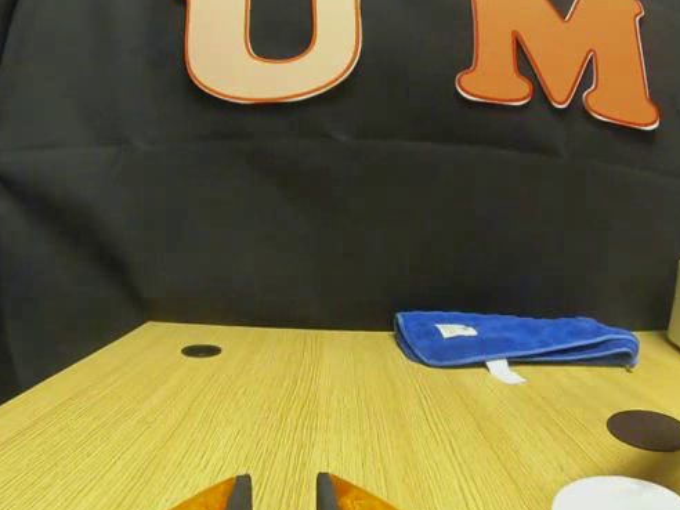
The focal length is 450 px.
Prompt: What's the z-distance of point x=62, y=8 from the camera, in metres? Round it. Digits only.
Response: 0.54

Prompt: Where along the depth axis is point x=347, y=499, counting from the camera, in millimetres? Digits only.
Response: 118

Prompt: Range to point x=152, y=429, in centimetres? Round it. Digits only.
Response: 34

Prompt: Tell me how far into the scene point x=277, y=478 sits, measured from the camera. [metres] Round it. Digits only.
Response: 0.29

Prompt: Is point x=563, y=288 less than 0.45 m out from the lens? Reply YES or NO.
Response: NO

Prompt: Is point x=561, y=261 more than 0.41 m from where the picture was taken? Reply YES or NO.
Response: YES

